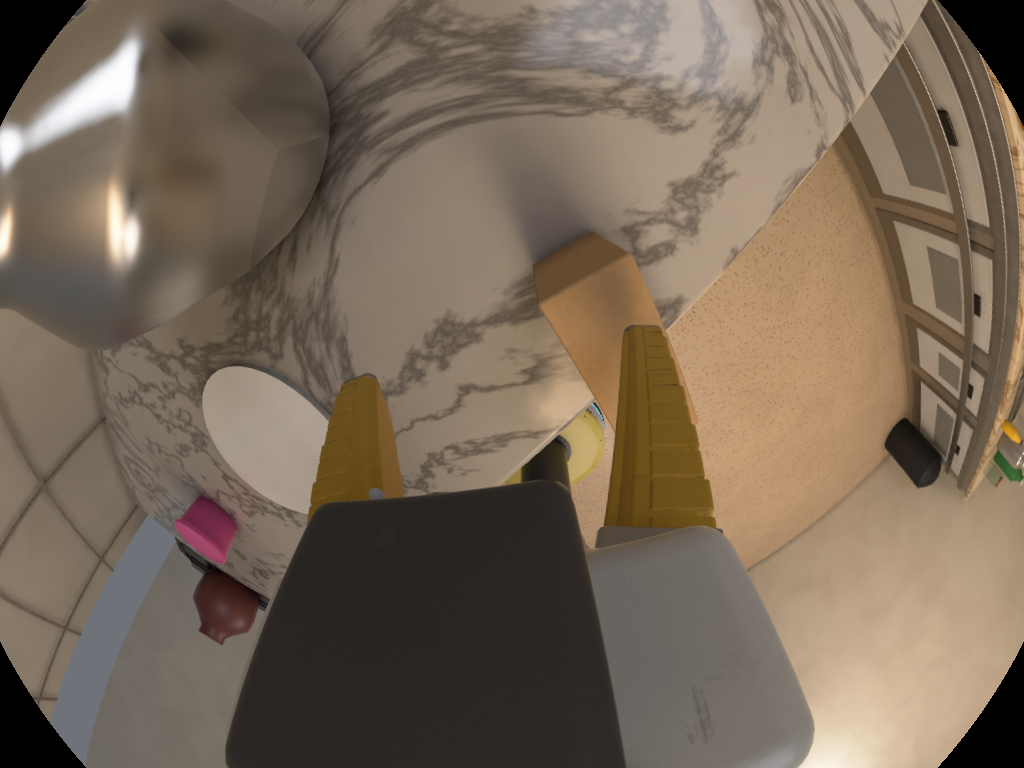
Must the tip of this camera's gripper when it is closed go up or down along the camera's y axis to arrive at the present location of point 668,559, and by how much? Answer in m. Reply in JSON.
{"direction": "down", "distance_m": 0.031}

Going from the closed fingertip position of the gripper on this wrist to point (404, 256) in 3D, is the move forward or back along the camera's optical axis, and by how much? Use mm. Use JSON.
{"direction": "forward", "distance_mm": 88}

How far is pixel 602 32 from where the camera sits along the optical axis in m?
0.155

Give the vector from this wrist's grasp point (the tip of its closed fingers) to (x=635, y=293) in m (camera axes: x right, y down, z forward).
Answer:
(0.070, -0.042, 0.001)

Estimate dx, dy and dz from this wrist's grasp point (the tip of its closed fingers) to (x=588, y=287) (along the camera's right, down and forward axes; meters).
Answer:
(0.045, -0.044, 0.000)

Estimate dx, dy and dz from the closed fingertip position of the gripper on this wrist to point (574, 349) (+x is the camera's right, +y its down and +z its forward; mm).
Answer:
(40, -14, 19)

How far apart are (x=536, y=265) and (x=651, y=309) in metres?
0.106

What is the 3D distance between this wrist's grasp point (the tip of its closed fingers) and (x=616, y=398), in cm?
7.9

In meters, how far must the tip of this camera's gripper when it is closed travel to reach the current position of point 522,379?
0.147

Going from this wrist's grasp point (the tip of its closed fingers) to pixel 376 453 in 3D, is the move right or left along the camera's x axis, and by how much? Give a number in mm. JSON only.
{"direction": "left", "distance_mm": 38}

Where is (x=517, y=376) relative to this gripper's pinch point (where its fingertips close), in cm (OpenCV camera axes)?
(1.1, -0.2, 14.5)

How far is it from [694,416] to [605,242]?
12.9cm

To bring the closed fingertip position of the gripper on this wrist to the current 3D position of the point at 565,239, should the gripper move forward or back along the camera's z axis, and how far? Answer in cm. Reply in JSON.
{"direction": "forward", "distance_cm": 7.9}

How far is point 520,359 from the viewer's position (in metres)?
0.305

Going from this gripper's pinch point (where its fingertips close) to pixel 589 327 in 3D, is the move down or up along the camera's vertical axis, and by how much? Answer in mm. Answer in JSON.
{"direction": "up", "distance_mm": 25}

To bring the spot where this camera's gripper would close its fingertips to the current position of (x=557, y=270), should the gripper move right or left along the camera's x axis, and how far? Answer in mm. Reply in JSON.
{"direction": "right", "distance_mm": 34}

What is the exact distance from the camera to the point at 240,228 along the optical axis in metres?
0.139

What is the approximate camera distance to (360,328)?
29.2cm

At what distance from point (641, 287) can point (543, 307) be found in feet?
0.175

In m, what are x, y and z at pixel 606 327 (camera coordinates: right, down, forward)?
(0.051, -0.031, 0.181)
